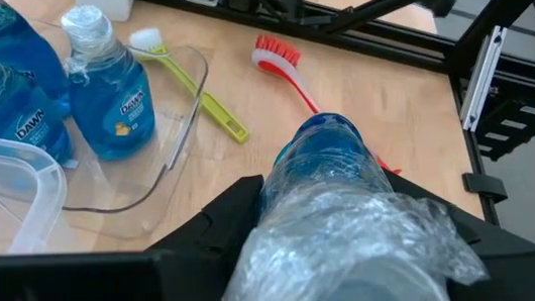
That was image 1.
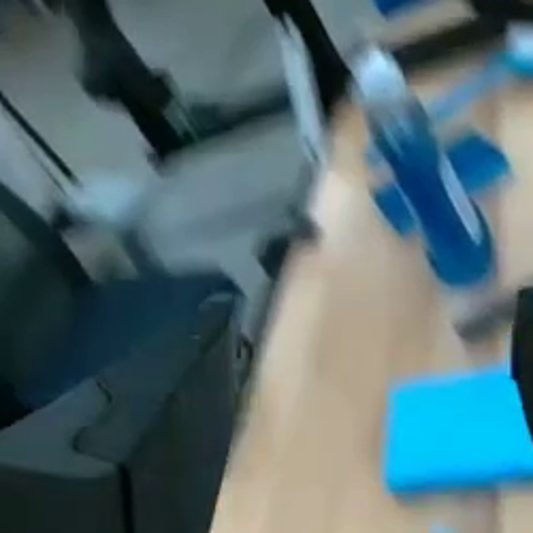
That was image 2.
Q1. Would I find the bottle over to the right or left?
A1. right

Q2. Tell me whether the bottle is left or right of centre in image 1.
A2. left

